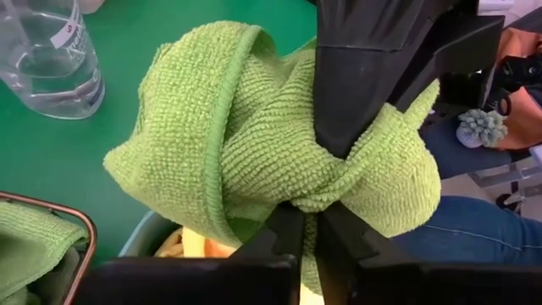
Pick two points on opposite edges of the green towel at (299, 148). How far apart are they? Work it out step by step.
Real size: about 11.6 cm
Edge pixels: (147, 74), (431, 214)
Size in the image = sqrt((431 - 147)^2 + (214 - 74)^2) = 317 px
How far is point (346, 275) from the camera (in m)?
0.060
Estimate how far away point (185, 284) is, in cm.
3.6
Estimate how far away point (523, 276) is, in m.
0.034
